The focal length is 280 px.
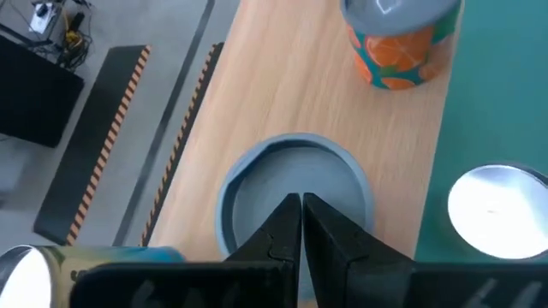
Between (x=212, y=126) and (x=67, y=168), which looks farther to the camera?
(x=67, y=168)

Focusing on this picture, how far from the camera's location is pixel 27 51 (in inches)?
71.03

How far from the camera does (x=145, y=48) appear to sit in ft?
6.32

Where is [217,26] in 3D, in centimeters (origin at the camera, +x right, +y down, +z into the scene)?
(-35.9, -80.2, 169.4)

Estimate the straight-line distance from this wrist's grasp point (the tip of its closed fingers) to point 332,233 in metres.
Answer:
0.04

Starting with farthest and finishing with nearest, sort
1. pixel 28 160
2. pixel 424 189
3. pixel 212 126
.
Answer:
pixel 28 160
pixel 212 126
pixel 424 189

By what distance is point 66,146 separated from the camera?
1.96m

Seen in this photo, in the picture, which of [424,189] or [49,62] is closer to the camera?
[424,189]

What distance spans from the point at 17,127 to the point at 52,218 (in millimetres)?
648

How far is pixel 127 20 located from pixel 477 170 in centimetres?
255.7

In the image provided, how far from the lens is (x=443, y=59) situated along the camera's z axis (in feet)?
0.56

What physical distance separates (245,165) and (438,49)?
12.7cm

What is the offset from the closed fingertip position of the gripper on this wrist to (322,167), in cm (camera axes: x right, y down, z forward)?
(1.0, -1.4, 1.3)

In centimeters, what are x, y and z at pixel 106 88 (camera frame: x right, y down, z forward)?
(-121.6, -48.8, 197.0)

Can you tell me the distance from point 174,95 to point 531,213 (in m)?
1.74

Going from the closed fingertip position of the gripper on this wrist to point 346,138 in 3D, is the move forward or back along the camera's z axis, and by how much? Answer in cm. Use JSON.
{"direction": "forward", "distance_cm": 8.4}

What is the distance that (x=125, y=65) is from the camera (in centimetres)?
195.8

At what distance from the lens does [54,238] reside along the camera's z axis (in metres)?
1.74

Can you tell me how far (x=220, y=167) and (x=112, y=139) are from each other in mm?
1860

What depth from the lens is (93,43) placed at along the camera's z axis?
222.1 cm

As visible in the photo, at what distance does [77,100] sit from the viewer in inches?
81.87

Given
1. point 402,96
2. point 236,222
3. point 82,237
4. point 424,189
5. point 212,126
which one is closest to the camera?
point 236,222

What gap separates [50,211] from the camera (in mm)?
1822

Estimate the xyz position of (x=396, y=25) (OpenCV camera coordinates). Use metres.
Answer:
(0.063, -0.069, 0.144)

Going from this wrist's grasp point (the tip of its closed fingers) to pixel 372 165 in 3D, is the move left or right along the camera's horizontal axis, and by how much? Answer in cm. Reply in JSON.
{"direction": "right", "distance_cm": 5.2}

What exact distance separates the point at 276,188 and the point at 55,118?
2.46 meters

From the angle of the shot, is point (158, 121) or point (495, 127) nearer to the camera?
point (495, 127)
